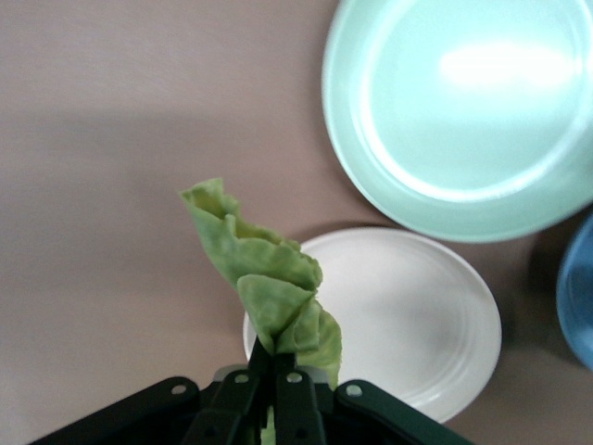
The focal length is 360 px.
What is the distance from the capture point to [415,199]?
0.815 ft

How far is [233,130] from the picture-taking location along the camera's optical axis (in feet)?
0.852

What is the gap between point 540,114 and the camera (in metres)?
0.228

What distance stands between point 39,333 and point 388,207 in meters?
0.348

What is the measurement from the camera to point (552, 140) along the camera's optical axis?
0.232 meters

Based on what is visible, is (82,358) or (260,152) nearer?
(260,152)

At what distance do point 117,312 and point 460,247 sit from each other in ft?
0.989

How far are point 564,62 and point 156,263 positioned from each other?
0.325 meters

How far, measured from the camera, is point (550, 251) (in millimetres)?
267

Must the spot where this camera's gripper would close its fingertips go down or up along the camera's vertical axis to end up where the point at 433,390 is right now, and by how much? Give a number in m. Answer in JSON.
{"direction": "down", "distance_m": 0.081}

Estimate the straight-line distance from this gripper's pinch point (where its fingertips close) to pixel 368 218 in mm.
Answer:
143

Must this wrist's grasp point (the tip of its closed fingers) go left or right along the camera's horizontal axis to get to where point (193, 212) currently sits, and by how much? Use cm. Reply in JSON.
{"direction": "left", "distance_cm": 3.1}

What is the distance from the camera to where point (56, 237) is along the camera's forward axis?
1.004ft

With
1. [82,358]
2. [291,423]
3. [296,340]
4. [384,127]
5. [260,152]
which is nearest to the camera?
[291,423]

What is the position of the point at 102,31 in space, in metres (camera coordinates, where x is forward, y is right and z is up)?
(0.245, -0.136, 0.134)

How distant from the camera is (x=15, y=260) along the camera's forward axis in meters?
0.318

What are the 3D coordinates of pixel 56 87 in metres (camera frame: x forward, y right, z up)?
(0.261, -0.179, 0.102)

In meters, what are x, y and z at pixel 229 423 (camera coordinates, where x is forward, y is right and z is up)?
(0.088, -0.017, -0.049)

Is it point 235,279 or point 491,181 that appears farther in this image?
point 491,181

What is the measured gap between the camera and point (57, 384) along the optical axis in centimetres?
36.6

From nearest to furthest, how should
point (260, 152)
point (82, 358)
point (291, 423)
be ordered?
point (291, 423), point (260, 152), point (82, 358)

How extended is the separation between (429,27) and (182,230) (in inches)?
8.95

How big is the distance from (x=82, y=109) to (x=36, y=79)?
38mm

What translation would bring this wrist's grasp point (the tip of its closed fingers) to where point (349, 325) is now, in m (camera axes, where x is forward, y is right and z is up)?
(0.137, 0.053, -0.021)

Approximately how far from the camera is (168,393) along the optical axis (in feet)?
0.352

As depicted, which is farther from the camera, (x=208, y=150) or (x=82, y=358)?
(x=82, y=358)

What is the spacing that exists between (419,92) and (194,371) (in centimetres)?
30.8
